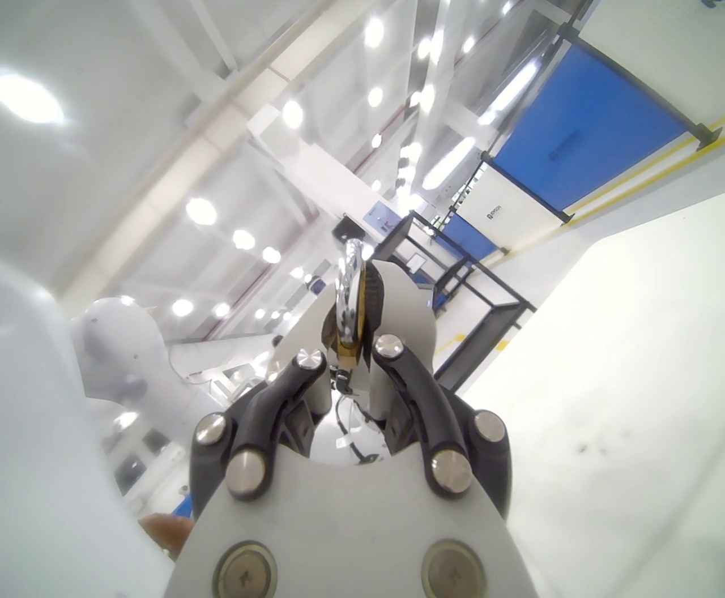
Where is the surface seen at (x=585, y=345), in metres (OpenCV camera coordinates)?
(0.321, 0.087, 0.378)

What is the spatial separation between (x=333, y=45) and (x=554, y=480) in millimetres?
3373

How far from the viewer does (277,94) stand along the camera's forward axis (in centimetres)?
247.1

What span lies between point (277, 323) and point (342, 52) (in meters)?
5.164

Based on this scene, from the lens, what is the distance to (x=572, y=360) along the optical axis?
1.256ft

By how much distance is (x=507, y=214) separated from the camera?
3072mm

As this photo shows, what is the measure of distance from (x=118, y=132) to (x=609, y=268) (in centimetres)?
333.5

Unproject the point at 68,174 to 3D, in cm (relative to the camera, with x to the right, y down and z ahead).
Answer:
(-245.1, -91.8, 206.8)

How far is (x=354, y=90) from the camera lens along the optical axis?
3.581m

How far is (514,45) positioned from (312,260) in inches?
221.56

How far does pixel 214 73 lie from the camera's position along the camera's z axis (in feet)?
8.067

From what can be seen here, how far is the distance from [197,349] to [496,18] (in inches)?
290.43

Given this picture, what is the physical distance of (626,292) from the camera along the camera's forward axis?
38.0 centimetres

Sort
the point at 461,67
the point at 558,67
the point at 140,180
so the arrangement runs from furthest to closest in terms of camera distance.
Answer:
the point at 461,67
the point at 140,180
the point at 558,67

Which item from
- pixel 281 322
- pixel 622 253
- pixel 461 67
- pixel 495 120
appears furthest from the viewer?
pixel 281 322

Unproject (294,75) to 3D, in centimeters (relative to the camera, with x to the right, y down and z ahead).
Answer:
(-63.6, -194.8, 246.9)

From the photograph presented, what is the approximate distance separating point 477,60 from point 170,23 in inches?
179.37

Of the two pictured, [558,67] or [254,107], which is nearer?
[558,67]

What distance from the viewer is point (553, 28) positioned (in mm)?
4349

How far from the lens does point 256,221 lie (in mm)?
4080

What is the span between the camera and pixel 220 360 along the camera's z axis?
4.965 metres

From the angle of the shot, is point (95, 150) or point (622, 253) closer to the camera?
point (622, 253)

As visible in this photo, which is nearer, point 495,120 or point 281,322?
point 495,120
